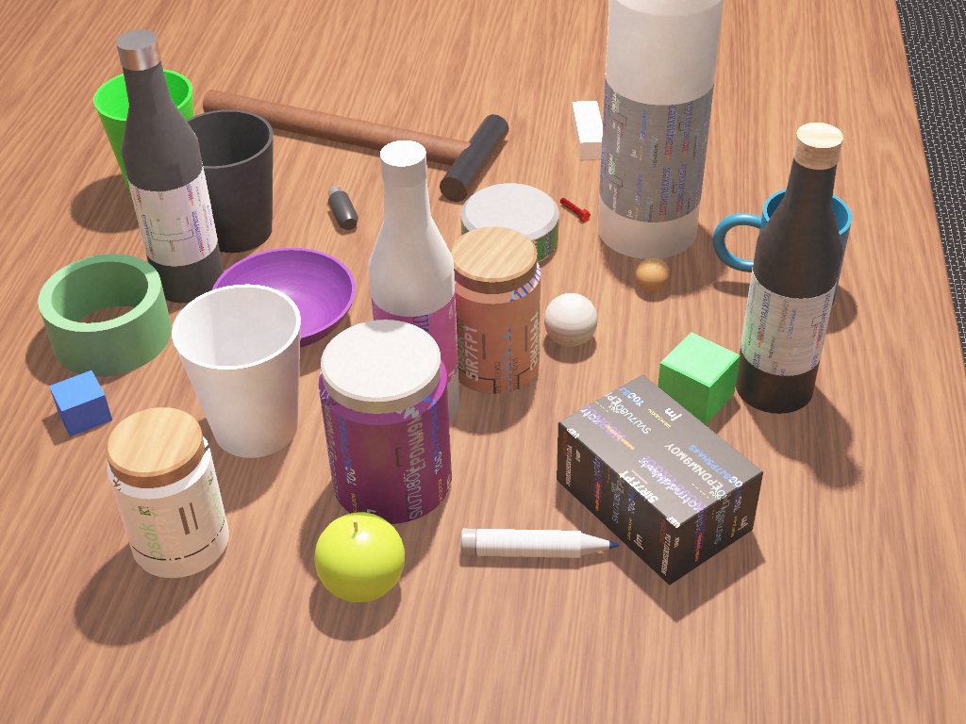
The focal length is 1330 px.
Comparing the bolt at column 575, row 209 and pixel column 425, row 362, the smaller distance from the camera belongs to pixel column 425, row 362.
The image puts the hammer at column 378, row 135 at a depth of 1261 millimetres.
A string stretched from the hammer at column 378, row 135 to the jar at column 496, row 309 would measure 360 millimetres.
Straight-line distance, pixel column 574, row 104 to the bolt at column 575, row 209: 155 millimetres.
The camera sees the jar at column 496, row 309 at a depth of 967 millimetres.
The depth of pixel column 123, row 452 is 849 millimetres.
